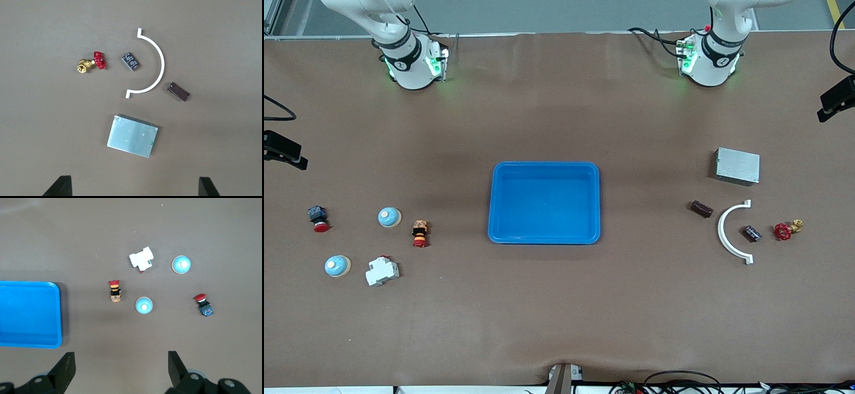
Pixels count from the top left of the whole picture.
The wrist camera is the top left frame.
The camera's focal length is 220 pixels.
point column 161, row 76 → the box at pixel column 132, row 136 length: 0.193 meters
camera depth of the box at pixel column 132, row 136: 0.629 meters
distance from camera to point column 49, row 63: 0.658 meters
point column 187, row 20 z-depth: 0.597 meters
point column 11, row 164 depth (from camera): 0.723 meters
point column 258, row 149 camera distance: 0.628 meters
